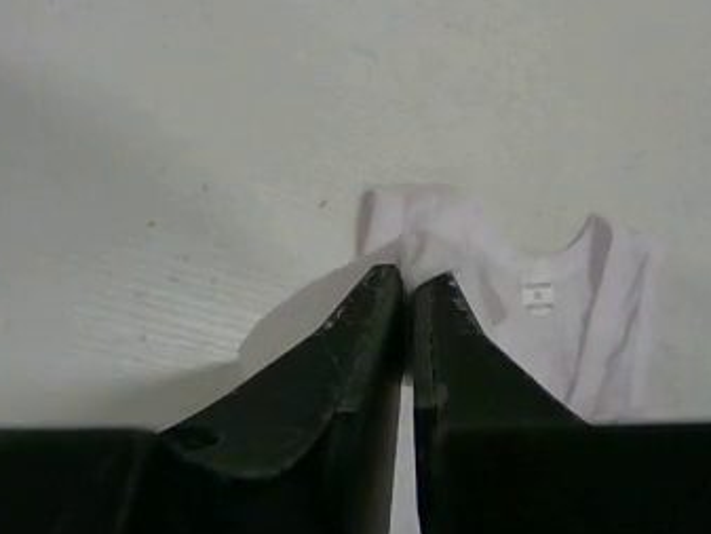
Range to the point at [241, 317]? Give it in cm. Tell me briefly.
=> The range from the camera to the point at [241, 317] is 35.0 centimetres.
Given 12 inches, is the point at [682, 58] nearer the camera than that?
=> No
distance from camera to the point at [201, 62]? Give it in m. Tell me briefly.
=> The z-distance from the camera to the point at [201, 62] is 0.366 metres.
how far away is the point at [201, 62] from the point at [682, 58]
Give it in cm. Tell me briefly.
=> The distance separating the point at [682, 58] and the point at [201, 62] is roughly 34.3 centimetres.
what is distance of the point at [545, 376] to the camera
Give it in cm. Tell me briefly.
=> In this image, the depth of the point at [545, 376] is roughly 41.8 centimetres.
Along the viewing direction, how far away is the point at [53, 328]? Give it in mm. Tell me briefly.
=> The camera is separated from the point at [53, 328] by 316 millimetres.
